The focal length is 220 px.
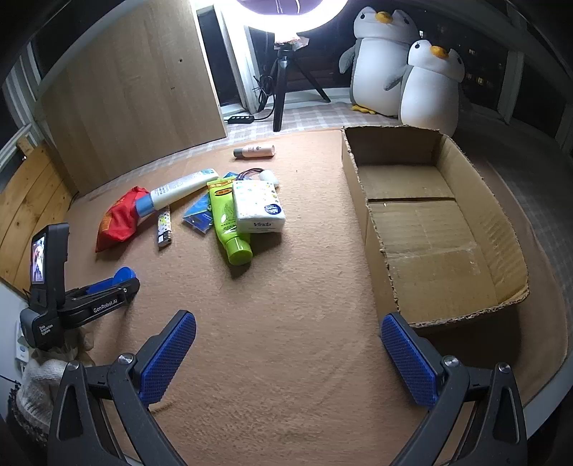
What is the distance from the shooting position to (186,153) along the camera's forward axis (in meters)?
0.428

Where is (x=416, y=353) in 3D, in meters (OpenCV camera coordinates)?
(0.051, 0.042, 0.070)

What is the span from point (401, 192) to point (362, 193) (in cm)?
10.7

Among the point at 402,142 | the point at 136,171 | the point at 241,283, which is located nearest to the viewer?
the point at 241,283

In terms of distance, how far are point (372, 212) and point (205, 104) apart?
1.291ft

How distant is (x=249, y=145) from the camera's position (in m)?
0.385

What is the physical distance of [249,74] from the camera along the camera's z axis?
1.288 feet

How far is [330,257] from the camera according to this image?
0.237 meters

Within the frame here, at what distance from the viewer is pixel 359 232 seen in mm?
248

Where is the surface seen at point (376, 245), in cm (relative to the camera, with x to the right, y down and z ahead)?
(7.4, -0.2, 17.3)

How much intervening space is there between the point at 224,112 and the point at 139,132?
0.231m

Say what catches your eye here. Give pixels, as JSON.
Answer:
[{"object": "box", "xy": [509, 229]}]

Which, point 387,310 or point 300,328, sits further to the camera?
point 300,328

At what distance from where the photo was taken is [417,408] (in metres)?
0.138

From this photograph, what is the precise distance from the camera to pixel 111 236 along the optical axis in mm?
270

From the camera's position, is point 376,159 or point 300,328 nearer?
point 300,328

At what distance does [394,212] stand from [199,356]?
279mm

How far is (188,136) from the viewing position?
416 millimetres
